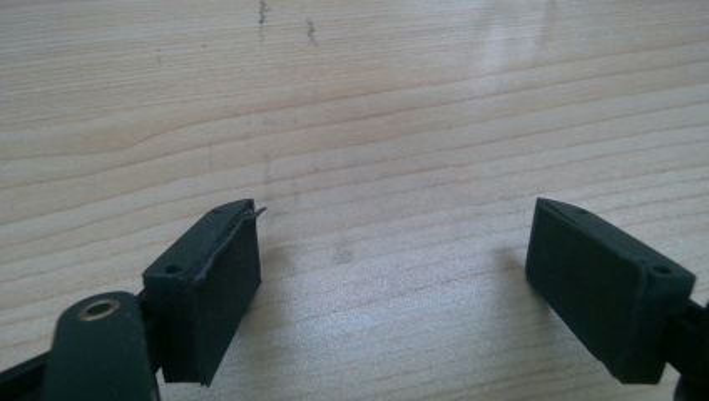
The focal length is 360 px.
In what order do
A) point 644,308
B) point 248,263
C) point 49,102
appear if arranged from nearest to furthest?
1. point 644,308
2. point 248,263
3. point 49,102

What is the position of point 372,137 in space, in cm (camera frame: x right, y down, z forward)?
(0.6, -2.3, 13.2)

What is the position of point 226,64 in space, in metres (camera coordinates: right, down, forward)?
(-0.053, -0.057, 0.150)

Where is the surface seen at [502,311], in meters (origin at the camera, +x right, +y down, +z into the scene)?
(0.042, 0.032, 0.104)

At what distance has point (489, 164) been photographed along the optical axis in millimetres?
126

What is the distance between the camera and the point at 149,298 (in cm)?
6.2

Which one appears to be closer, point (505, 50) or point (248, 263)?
point (248, 263)

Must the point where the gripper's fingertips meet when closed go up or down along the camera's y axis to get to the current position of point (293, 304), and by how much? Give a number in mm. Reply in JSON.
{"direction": "down", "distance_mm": 23}

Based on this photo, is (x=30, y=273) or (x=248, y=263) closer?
(x=248, y=263)

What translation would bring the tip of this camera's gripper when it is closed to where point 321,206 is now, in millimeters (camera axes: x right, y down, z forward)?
(-20, -6, 6)

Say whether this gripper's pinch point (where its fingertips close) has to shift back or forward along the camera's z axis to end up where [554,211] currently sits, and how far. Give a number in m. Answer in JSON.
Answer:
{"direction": "back", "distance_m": 0.035}

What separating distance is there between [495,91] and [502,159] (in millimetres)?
32

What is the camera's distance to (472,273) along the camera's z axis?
0.109m

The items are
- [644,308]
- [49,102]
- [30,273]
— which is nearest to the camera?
[644,308]

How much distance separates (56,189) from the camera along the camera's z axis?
0.406 ft

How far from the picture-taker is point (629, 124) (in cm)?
13.2

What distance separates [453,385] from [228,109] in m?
0.121

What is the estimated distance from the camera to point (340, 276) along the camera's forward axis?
10.9 cm

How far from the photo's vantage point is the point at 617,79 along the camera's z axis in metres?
0.143

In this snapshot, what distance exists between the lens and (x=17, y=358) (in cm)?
9.8

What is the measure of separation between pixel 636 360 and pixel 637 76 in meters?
0.130

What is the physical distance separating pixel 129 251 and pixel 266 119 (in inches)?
2.53

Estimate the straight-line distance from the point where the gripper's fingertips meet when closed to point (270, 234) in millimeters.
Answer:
37

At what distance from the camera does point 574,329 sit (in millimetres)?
75

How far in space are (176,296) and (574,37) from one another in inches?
7.00

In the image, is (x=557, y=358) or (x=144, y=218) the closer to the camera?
(x=557, y=358)

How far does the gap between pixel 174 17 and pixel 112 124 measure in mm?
63
